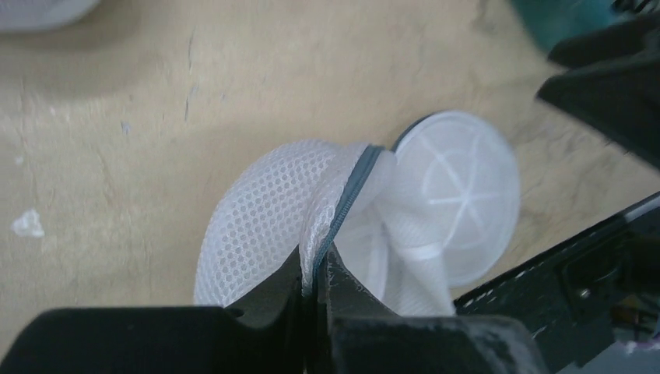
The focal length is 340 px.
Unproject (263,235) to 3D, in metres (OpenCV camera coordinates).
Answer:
(-0.033, 0.021, 0.153)

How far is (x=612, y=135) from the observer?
0.158 metres

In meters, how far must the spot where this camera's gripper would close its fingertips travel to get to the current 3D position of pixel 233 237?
0.040

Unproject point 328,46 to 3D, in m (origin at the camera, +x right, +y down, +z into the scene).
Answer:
(-0.005, -0.122, 0.284)

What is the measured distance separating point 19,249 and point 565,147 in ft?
1.615

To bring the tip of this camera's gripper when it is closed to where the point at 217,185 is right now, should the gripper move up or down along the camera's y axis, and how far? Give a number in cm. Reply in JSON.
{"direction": "up", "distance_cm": 2.8}

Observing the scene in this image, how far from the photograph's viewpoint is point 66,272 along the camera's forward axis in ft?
0.719

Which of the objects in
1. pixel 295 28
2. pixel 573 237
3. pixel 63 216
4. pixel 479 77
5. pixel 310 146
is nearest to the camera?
pixel 310 146

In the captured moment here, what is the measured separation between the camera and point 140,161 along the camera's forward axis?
235 millimetres

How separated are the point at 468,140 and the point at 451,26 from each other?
0.383 ft

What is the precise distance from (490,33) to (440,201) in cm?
19.0

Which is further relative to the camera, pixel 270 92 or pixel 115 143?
pixel 270 92

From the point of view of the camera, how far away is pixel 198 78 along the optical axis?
24.9 centimetres

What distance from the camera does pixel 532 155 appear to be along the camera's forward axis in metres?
0.353

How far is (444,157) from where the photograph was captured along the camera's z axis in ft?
0.973

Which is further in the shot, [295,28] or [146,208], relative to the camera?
[295,28]

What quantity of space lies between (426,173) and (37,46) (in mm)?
295

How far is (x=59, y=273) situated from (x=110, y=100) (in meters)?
0.121

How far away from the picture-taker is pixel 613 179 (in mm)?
392

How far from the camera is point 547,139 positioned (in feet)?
1.183

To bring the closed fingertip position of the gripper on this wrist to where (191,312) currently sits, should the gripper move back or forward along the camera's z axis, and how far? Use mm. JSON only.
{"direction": "back", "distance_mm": 114}

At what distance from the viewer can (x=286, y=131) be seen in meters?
0.270

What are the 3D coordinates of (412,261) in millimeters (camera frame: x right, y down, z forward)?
(50, 46, 216)

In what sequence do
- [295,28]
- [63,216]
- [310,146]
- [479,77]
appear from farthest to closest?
[479,77]
[295,28]
[63,216]
[310,146]

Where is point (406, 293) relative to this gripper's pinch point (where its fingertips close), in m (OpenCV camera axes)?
(0.054, 0.041, 0.066)

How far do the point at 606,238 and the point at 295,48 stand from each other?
1.296 ft
